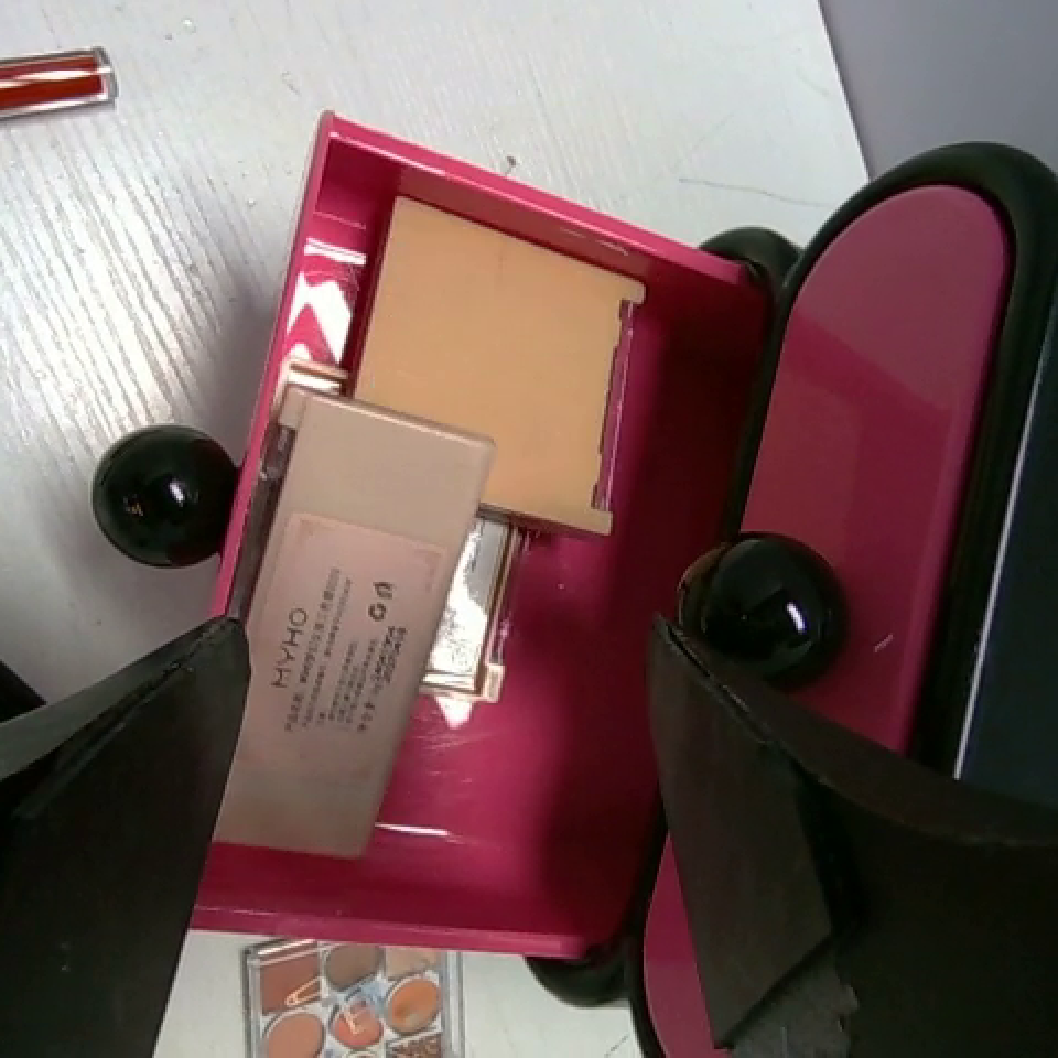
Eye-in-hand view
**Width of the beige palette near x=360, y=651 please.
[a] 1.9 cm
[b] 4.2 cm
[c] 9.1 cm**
[b]

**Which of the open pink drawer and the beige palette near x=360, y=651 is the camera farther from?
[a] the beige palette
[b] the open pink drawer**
[b]

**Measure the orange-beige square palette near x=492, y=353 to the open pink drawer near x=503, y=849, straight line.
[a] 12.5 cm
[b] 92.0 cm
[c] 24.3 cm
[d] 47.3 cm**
[a]

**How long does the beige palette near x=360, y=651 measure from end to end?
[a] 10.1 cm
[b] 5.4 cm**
[a]

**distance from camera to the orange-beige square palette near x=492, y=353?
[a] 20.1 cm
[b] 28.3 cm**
[a]

